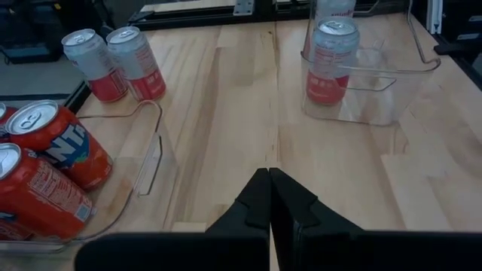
Q: Suppose the picture is spun 180°: on which side of the gripped can @ column 128, row 44 does the red soda can @ column 335, row 41 land, left or right?
A: left
Q: If the picture were gradually cropped from its left side, which of the gripped can @ column 128, row 44 or the red soda can @ column 335, row 41 would survive longer?
A: the red soda can
